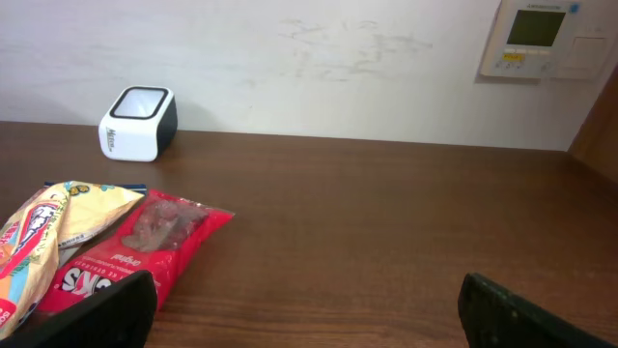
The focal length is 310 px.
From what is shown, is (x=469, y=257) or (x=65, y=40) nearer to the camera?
(x=469, y=257)

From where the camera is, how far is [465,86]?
1.932 ft

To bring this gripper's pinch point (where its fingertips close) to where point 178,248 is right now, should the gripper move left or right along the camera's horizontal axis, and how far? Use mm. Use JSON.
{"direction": "left", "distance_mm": 121}

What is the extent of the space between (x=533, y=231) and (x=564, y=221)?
0.065 metres

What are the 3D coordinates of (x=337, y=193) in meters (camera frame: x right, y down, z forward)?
(0.046, 0.031, 0.457)

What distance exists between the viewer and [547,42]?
548 millimetres

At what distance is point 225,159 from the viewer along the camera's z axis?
20.73 inches

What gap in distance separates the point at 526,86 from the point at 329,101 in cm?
37.5

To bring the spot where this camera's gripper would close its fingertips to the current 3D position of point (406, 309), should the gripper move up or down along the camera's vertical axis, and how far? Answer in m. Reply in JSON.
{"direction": "down", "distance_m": 0.093}

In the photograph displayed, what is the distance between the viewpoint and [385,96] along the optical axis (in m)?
0.597

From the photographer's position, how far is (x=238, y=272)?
1.041 feet

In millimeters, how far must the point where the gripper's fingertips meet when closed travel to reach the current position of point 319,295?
220

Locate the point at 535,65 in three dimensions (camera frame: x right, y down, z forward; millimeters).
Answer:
(420, -197, 568)

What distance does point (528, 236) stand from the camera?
399 millimetres

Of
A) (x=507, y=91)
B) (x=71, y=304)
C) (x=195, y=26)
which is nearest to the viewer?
(x=71, y=304)

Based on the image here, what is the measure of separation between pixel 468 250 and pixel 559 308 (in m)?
0.095

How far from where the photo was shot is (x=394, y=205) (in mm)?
439

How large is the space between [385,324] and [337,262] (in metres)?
0.081

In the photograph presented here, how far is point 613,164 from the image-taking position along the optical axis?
56.5cm

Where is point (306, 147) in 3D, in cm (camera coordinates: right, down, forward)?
(0.1, -4.8, 59.0)

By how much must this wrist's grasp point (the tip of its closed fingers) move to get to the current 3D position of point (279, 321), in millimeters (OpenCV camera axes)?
(-23, 95, 177)

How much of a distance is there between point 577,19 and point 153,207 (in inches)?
28.52

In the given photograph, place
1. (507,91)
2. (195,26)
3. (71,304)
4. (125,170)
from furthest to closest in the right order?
(507,91), (195,26), (125,170), (71,304)

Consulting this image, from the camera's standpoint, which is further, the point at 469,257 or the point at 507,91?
the point at 507,91

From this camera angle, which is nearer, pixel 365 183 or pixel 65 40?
pixel 365 183

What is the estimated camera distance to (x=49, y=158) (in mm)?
496

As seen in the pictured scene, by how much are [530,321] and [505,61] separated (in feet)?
2.078
